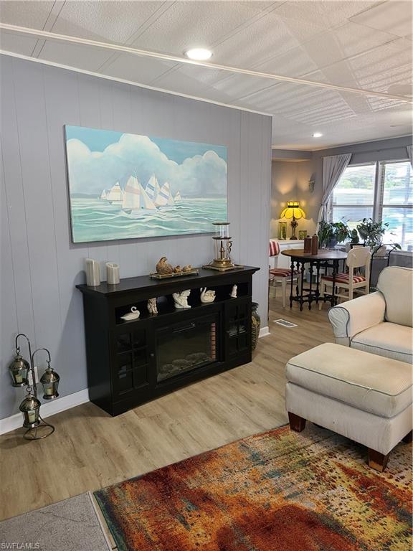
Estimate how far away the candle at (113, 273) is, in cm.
298.0
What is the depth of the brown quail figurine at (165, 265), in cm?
327.0
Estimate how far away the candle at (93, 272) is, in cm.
289.6
